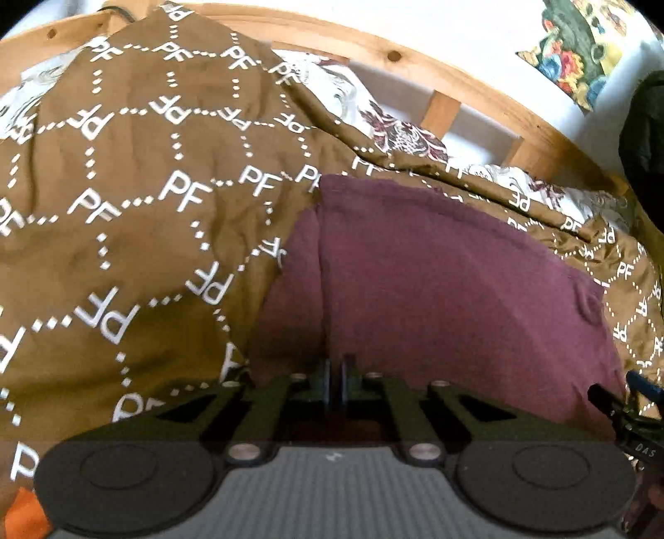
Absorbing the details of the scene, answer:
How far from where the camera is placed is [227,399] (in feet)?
0.273

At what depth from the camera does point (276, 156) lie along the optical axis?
0.894ft

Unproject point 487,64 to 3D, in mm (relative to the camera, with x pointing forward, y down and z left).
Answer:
(397, -400, -274)

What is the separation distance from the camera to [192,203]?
200 millimetres

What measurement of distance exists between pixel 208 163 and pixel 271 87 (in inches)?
5.87

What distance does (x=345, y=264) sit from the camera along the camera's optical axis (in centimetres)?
22.9

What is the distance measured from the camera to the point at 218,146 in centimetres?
22.7

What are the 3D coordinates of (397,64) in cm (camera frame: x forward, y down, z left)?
(37.0, -33.3, -9.4)

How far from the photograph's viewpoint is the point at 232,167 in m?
0.234

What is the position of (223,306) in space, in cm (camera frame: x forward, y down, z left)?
(19.4, 1.4, 7.4)

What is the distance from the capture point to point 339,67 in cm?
36.8

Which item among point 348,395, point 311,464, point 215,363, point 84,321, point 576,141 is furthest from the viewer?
point 576,141

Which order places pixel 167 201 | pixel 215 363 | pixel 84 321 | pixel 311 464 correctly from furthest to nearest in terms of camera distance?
1. pixel 167 201
2. pixel 215 363
3. pixel 84 321
4. pixel 311 464

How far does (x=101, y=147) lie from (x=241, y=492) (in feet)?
0.751

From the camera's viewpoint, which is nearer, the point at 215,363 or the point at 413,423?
the point at 413,423

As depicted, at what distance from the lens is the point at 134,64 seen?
0.543ft

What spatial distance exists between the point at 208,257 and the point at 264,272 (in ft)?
0.135

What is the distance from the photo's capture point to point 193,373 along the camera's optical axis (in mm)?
157

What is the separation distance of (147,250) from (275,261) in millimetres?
93

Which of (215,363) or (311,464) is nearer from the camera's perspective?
(311,464)

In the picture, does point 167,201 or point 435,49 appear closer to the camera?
point 167,201

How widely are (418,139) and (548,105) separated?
33.7cm

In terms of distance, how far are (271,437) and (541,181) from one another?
0.614 meters
